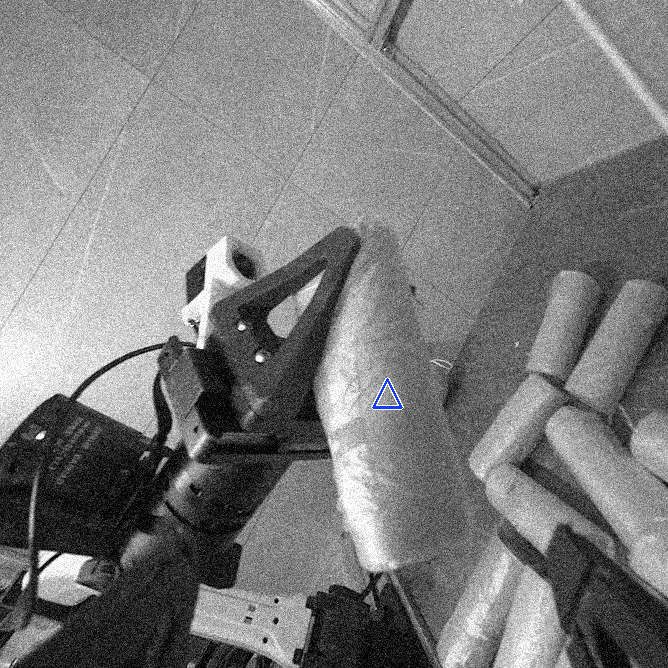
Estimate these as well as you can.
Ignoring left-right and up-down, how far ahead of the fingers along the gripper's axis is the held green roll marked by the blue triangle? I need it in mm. 52 mm
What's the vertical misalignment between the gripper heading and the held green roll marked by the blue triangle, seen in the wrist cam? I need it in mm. up: 8 mm
